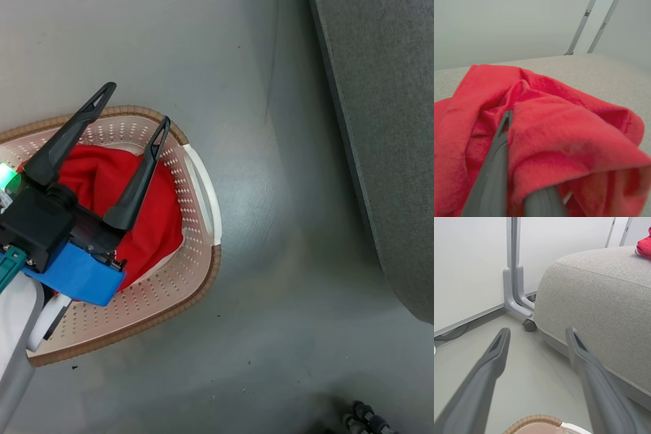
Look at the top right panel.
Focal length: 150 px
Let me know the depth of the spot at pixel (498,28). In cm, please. approximately 59.9cm
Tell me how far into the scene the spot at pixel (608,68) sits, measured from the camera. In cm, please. approximately 51.9cm
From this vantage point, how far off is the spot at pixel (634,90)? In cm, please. approximately 42.0cm
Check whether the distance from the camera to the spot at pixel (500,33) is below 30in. yes
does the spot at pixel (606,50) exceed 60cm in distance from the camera yes
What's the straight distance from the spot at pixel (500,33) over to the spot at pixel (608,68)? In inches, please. approximately 18.0in
